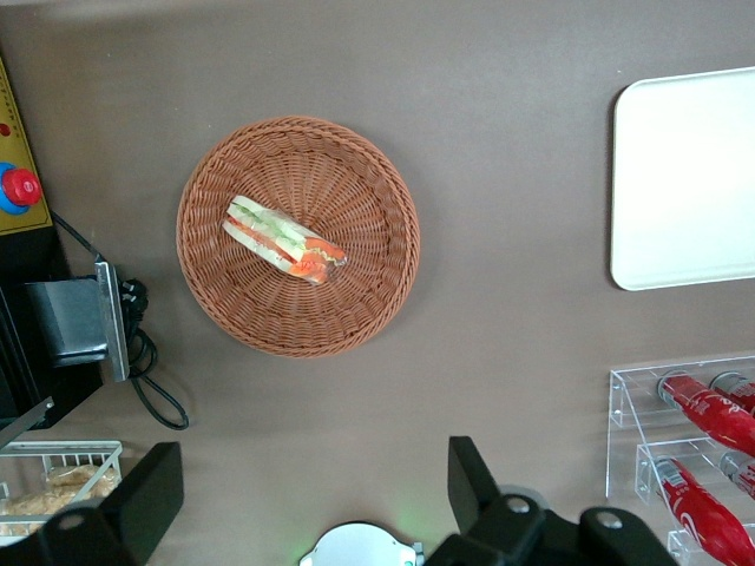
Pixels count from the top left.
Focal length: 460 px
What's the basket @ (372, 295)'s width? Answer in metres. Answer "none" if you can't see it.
I'd say 0.294 metres.
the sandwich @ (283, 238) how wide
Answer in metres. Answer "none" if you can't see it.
About 0.053 metres, judging by the image.
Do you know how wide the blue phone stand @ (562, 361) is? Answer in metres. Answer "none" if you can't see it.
none
